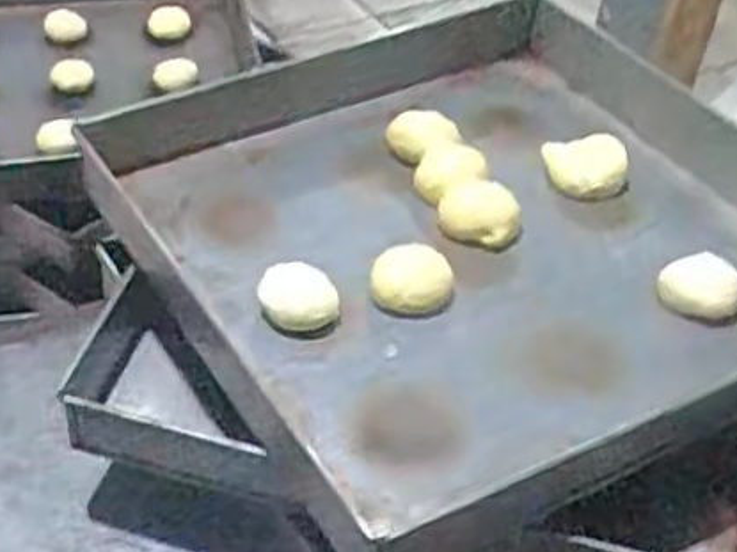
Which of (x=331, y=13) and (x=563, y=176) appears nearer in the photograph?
(x=563, y=176)

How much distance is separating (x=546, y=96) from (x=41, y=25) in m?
0.68

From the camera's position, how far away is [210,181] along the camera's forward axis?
898mm

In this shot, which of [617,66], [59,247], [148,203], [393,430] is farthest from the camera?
[59,247]

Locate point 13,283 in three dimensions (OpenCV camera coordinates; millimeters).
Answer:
(-404, 7, 1232)

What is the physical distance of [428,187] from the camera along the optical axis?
2.854ft

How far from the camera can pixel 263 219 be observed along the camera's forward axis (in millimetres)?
876

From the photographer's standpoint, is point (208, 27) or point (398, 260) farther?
point (208, 27)

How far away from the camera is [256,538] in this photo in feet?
2.50

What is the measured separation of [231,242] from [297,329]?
118 millimetres

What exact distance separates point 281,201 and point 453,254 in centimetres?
14.5

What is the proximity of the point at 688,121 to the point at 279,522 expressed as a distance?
473mm

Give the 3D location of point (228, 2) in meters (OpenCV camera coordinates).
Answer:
(-0.186, -0.360, 1.470)

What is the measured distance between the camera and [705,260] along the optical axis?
32.34 inches

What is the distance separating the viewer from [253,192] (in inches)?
35.37

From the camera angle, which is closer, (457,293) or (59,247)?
(457,293)

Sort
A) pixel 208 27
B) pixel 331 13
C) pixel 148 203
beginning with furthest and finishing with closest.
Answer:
pixel 331 13
pixel 208 27
pixel 148 203

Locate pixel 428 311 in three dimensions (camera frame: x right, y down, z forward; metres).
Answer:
(0.042, 0.025, 0.796)

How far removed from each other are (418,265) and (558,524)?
0.21m

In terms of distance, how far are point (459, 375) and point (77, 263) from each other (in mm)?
597

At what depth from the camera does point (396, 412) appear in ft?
2.38

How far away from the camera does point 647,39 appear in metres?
2.34

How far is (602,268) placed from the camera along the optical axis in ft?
2.80
